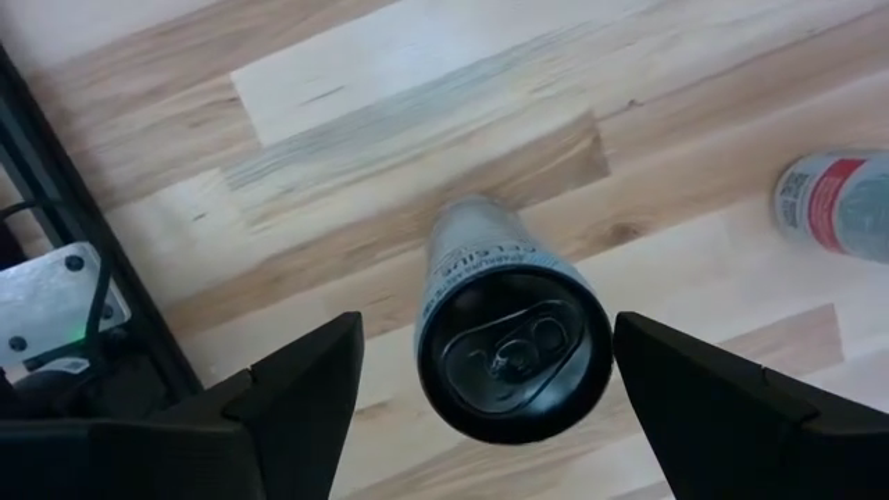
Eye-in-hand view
To centre the white can near (x=831, y=193) in the photo, should the camera be panned left or right?
[A] left
[B] right
B
Is the white can near (x=831, y=193)'s pixel column index in the image lower than the black-topped can near (x=514, y=327)'s?
[A] no
[B] yes
A
In a nearest-first ordering of the white can near (x=831, y=193) and the black-topped can near (x=514, y=327) by distance from the camera, would placing the black-topped can near (x=514, y=327) first be correct or wrong?
[A] correct
[B] wrong
A
If this photo were converted to a disparity image with closer points shown lighter, which would be darker, the white can near (x=831, y=193) or the black-topped can near (x=514, y=327)?
[A] the white can
[B] the black-topped can
A
